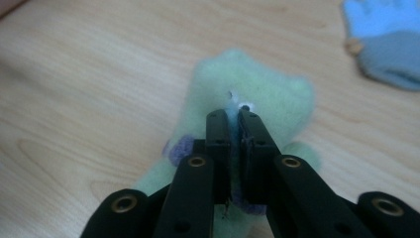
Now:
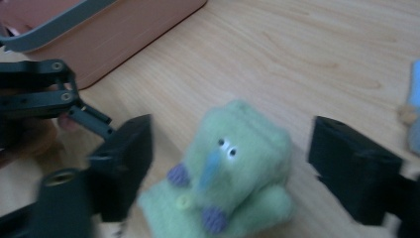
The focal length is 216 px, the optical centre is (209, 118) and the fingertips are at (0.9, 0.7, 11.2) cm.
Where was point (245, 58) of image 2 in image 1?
[190, 4]
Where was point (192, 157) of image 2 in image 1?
[198, 122]
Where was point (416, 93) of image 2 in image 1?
[356, 27]
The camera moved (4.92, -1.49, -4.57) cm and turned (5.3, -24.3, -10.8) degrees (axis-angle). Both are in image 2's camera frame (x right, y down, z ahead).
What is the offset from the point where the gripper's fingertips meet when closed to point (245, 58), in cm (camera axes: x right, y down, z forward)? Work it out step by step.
Match in image 1: (190, 4)
Lens distortion: small
Without the rotation = (190, 4) rotated by (-5.3, 24.3, 10.8) degrees = (304, 28)
Parallax in x = 304 - 245 = 59 px
Pixels from centre = 304 - 209 = 95 px
Depth = (focal length * move right - pixels from centre * move ahead) / parallax = (216 * 4.92 - 95 * (-4.57)) / 59 = (1062.72 - (-434.15)) / 59 = 1496.87 / 59 = 25.4 cm
Right of the camera = (x - centre x) * depth / focal length = (245 - 209) * 25.4 / 216 = 4.2 cm
Down from the camera = (y - centre y) * depth / focal length = (58 - 118) * 25.4 / 216 = -7.1 cm
From the fingertips = (right, down, depth) - fingertips = (4.2, -7.1, 25.4) - (0.9, 0.7, 11.2) = (3.3, -7.8, 14.2) cm
Between the fingers? no
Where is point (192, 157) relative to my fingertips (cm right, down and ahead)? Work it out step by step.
Match in image 1: (198, 122)
Lens distortion: small
Without the rotation = (198, 122) rotated by (-5.3, 24.3, 10.8) degrees = (291, 150)
Parallax in x = 291 - 192 = 99 px
Pixels from centre = 291 - 209 = 82 px
Depth = (focal length * move right - pixels from centre * move ahead) / parallax = (216 * 4.92 - 82 * (-4.57)) / 99 = (1062.72 - (-374.74)) / 99 = 1437.46 / 99 = 14.5 cm
Right of the camera = (x - centre x) * depth / focal length = (192 - 209) * 14.5 / 216 = -1.1 cm
Down from the camera = (y - centre y) * depth / focal length = (157 - 118) * 14.5 / 216 = 2.6 cm
From the fingertips = (right, down, depth) - fingertips = (-1.1, 2.6, 14.5) - (0.9, 0.7, 11.2) = (-2.0, 1.9, 3.3) cm
Between the fingers? no
